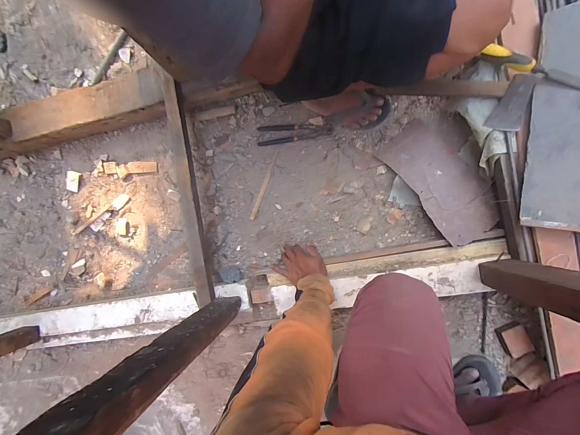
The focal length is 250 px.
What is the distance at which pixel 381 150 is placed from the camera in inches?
27.63

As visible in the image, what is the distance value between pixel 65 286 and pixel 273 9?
1033mm

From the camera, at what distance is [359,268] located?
0.652 meters

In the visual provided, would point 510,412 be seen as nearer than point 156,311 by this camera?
Yes

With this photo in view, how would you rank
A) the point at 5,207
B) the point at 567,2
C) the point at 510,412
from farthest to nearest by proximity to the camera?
the point at 5,207, the point at 567,2, the point at 510,412

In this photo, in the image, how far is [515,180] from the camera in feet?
1.790

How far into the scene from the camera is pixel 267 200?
751 millimetres

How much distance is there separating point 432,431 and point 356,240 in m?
0.431

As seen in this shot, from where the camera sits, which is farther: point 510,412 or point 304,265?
point 304,265

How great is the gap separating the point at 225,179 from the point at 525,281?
74.0 centimetres

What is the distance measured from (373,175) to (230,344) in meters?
0.648

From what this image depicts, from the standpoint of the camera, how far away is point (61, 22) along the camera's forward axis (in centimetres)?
84.9

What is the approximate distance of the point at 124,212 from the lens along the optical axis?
0.828 m

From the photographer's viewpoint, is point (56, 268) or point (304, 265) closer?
point (304, 265)

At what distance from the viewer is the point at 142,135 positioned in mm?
803

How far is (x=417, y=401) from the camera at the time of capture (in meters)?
0.352

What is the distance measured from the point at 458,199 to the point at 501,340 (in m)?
0.362

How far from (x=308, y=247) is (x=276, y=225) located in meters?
0.128

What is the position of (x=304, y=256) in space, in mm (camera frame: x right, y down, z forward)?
(39, 101, 648)

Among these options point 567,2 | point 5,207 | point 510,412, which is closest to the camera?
point 510,412

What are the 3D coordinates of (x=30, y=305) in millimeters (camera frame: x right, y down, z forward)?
(-899, 305, 867)

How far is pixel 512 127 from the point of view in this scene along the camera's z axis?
543mm

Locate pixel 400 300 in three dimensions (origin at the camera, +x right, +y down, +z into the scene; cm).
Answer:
(17.4, 13.0, 39.2)
